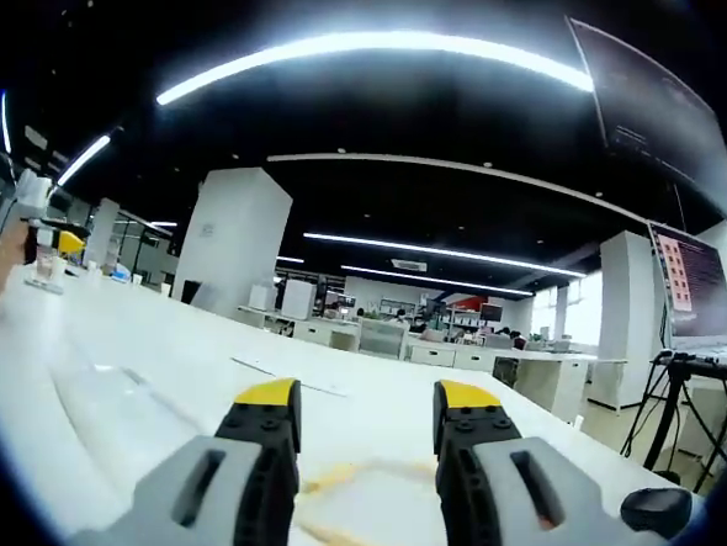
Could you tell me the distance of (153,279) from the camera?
346.8 cm

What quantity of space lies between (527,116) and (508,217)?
190.7cm

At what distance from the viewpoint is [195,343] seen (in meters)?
0.556

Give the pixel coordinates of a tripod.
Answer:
[672,403]

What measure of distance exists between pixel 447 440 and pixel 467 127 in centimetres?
254.6

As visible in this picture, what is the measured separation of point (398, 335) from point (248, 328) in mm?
1412

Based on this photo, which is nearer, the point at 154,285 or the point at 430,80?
the point at 430,80

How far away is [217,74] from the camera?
143.3cm

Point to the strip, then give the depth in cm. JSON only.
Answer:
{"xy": [254, 365], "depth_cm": 53.3}

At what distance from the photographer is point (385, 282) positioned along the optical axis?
4946 mm

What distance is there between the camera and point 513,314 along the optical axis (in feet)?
15.369

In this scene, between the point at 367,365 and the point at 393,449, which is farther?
the point at 367,365

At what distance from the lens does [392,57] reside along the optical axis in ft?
4.737

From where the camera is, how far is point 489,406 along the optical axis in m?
0.077

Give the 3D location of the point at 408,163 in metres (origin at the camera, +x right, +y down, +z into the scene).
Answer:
(0.509, -1.248, 2.742)

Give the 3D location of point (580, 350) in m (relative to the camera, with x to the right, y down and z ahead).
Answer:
(4.185, 1.514, 3.531)

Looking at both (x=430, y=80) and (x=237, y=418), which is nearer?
(x=237, y=418)

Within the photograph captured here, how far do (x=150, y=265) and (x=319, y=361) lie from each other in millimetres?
4636

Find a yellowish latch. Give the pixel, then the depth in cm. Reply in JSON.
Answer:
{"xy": [320, 483], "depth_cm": 17.5}

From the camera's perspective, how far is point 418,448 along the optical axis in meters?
0.279
